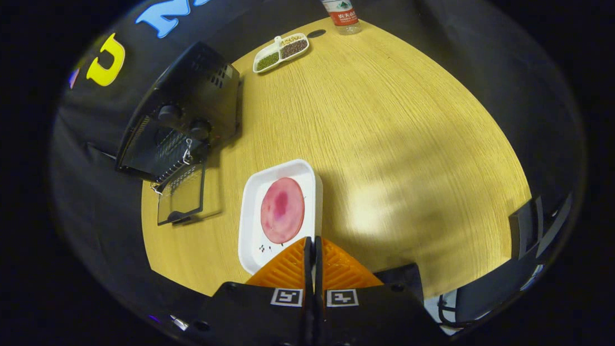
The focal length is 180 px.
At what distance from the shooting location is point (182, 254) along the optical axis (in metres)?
0.301

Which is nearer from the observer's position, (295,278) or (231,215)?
(295,278)

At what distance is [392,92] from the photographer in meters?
0.198

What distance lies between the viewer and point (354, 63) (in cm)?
24.9

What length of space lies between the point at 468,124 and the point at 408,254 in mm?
183

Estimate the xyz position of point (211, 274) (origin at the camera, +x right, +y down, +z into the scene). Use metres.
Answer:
(-0.181, 0.216, 0.242)

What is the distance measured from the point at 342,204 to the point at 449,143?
0.143 m

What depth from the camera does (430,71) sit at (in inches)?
7.08

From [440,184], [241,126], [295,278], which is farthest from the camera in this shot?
[241,126]

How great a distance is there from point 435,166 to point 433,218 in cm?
6.1

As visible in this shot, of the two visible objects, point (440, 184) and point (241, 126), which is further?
point (241, 126)

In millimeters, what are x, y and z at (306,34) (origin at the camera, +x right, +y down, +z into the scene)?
(-15, -487, 388)

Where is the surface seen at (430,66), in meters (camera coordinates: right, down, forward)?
(0.192, -0.191, 0.181)

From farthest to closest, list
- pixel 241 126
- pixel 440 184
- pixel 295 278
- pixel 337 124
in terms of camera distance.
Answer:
pixel 241 126
pixel 337 124
pixel 440 184
pixel 295 278

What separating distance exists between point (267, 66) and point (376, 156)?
360 millimetres

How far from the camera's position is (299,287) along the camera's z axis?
0.255 feet

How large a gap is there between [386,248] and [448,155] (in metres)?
0.127

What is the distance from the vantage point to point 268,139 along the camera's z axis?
266 mm

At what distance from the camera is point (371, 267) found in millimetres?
146

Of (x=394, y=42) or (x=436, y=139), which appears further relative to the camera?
(x=394, y=42)

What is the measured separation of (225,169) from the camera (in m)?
0.294

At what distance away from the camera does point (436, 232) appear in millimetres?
129

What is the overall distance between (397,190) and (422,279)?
0.375 feet
